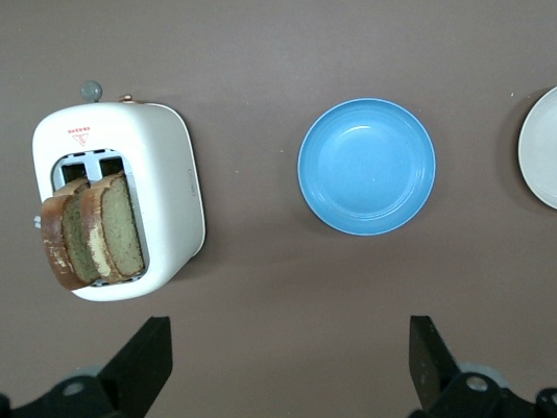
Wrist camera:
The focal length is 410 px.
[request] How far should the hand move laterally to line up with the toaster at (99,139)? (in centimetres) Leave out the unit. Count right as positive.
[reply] -22.4
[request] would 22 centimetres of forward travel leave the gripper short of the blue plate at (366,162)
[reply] yep
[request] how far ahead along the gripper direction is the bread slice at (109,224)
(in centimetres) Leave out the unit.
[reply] 22.9
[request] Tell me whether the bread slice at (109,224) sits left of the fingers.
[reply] yep
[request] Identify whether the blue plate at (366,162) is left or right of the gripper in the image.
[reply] right
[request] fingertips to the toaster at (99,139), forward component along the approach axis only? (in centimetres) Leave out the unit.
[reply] 27.5
